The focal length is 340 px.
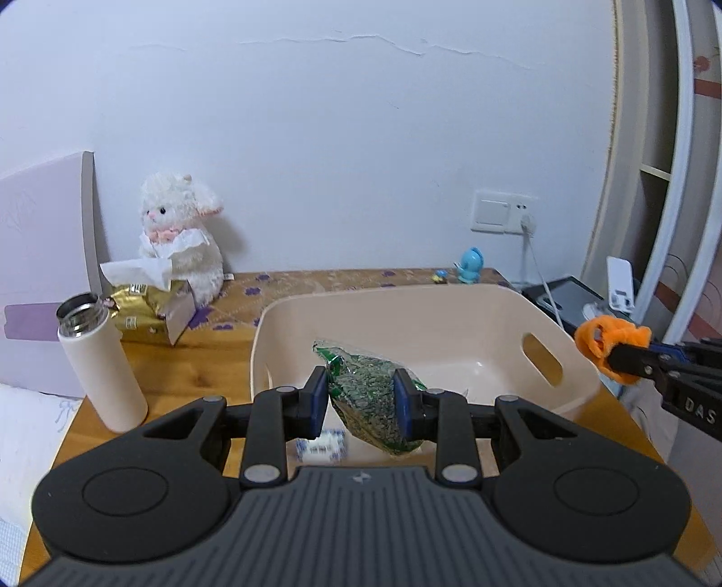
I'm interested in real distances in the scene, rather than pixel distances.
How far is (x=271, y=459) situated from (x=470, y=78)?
0.70 meters

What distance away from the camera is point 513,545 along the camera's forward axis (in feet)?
0.13

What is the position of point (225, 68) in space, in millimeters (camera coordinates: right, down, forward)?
(-244, -402, 461)

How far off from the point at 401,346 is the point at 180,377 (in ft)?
0.96

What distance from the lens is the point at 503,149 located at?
618mm

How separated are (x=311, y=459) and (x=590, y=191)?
869 millimetres

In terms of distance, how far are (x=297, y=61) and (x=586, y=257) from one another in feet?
2.83

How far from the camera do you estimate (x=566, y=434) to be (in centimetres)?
7.2

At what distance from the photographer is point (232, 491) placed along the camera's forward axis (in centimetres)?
5.5

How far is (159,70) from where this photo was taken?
0.43 meters

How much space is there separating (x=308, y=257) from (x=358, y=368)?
0.55m

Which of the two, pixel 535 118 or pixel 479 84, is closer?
pixel 479 84

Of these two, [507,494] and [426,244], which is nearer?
[507,494]

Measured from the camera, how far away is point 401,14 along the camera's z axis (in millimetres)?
456

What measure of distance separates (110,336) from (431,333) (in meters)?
0.36

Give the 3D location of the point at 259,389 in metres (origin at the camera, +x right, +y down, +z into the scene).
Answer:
(-0.082, 0.074, 0.250)

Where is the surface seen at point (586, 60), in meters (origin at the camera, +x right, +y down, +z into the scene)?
(0.536, -0.561, 0.518)

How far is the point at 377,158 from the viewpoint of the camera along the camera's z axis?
595 millimetres

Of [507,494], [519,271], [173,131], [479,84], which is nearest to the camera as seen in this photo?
[507,494]

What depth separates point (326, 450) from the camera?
0.29 m

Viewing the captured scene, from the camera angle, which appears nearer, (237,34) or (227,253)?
(237,34)

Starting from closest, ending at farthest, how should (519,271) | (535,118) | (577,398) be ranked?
(577,398) → (535,118) → (519,271)

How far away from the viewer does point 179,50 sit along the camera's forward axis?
1.377ft
